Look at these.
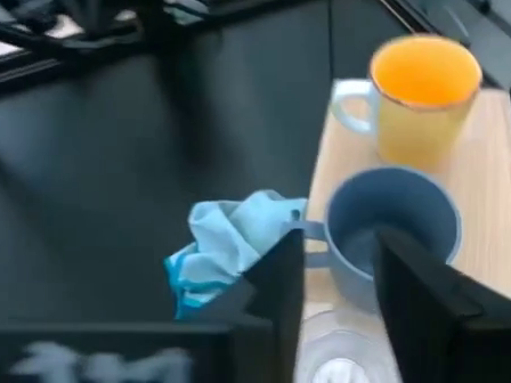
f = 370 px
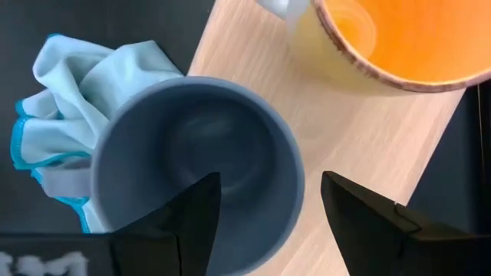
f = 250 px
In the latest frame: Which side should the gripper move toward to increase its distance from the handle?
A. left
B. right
B

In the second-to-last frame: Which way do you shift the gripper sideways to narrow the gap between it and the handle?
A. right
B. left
A

